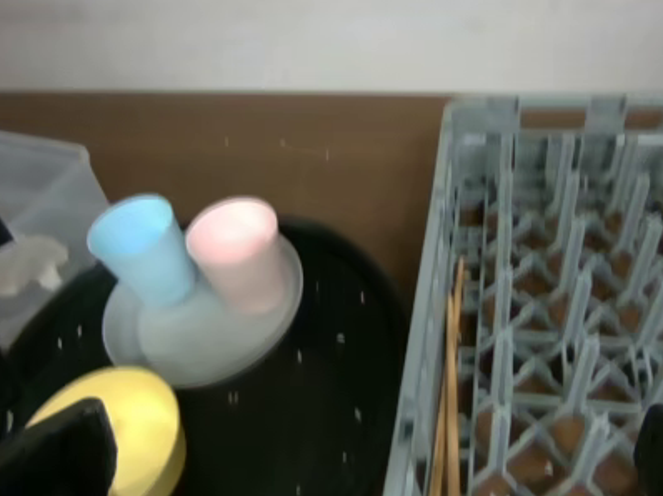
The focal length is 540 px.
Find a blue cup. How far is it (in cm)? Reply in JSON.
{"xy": [135, 242], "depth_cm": 49.1}
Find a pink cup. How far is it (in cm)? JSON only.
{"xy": [232, 233], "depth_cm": 46.7}
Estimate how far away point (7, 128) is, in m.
0.825
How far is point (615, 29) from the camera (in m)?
0.619
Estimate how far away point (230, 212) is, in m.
0.478
